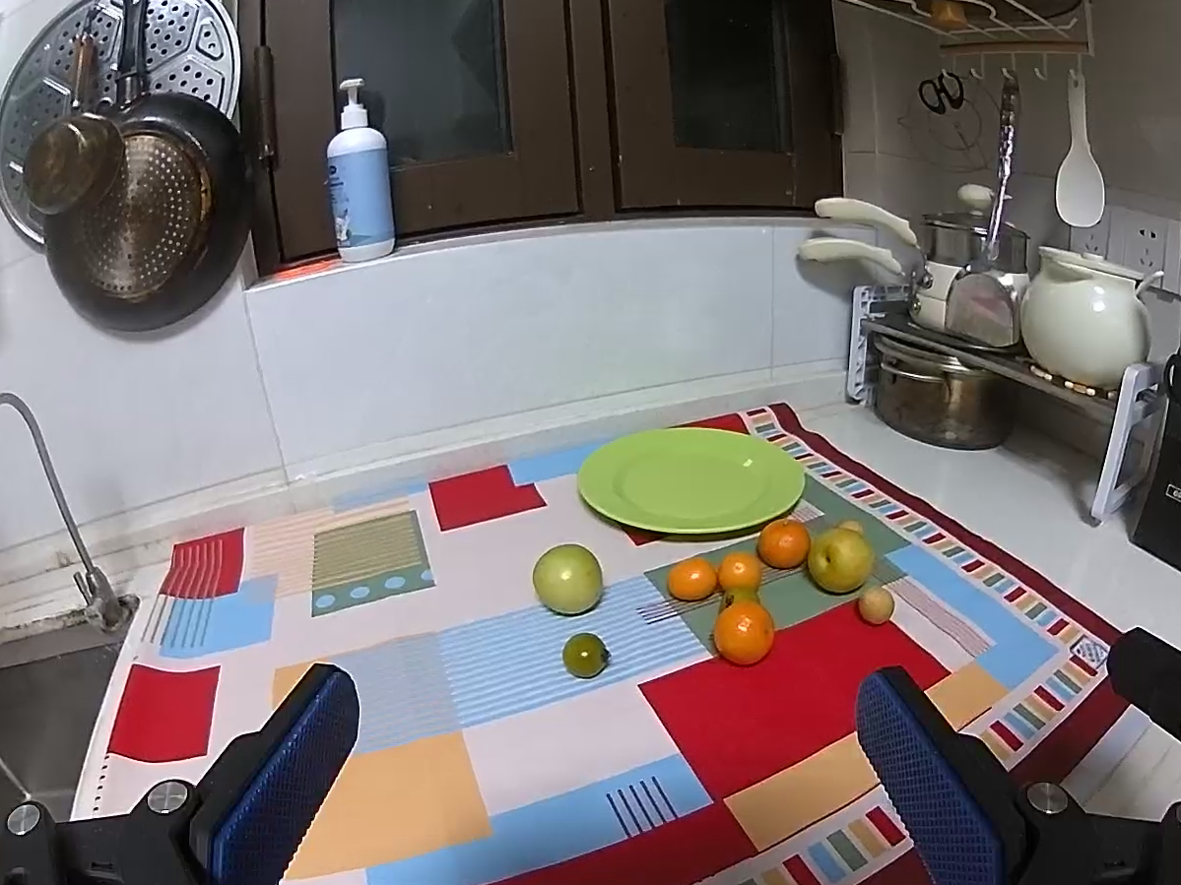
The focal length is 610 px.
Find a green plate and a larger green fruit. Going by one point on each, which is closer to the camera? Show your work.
Green plate: pixel (660, 479), depth ≈ 61.0 cm
Larger green fruit: pixel (566, 577), depth ≈ 41.8 cm
Compare the depths: 41.8 < 61.0
Closer: larger green fruit
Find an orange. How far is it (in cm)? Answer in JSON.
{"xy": [786, 541], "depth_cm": 45.7}
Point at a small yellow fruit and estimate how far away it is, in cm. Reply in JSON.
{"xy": [873, 603], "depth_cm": 39.3}
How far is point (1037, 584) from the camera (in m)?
0.416
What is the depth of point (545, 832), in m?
0.278
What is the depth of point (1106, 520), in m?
0.485
